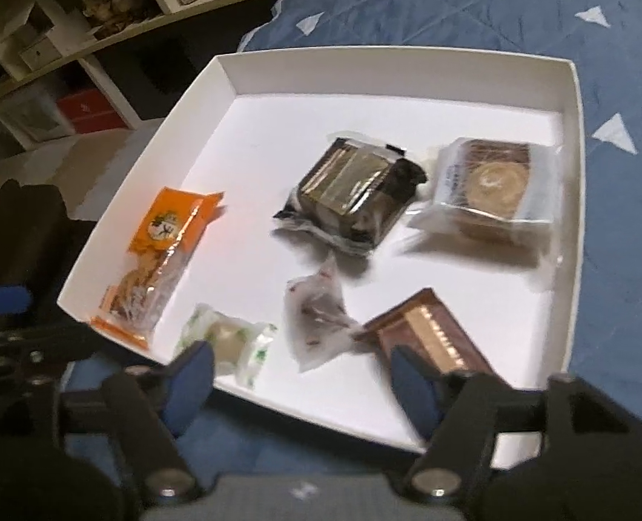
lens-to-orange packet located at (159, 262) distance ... 30.9 cm
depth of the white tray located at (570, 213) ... 23.2 cm
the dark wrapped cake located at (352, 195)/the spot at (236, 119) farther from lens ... the spot at (236, 119)
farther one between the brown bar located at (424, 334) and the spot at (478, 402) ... the brown bar located at (424, 334)
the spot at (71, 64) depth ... 101.0 cm
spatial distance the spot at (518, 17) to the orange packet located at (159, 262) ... 38.6 cm
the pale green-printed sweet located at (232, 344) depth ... 26.7 cm
